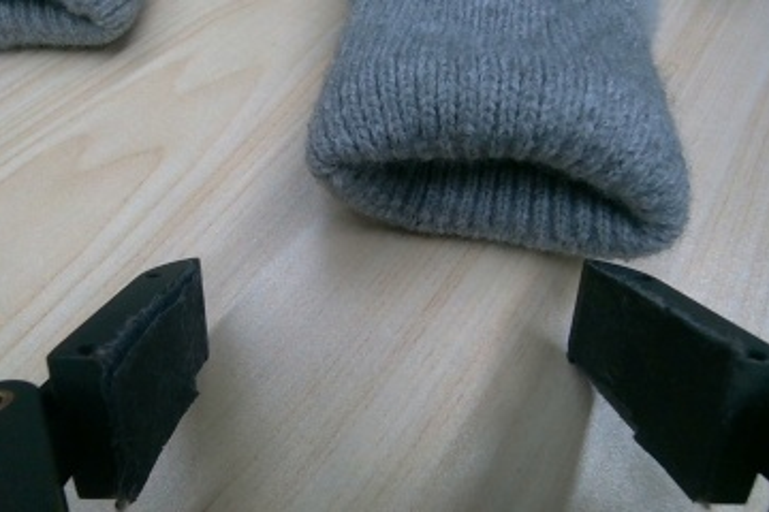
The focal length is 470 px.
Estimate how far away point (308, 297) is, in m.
0.112
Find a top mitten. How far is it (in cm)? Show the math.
Pixel: (494, 135)
Opposite edges: (310, 129), (673, 129)
Size in the image = 673 - 310 = 363 px
Physical size ≈ 7.0 cm
Distance from the camera = focal length * physical size / size in the image = 470 * 7.0 / 363 = 9.1 cm
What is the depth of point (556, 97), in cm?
8.3
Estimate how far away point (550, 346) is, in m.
0.106
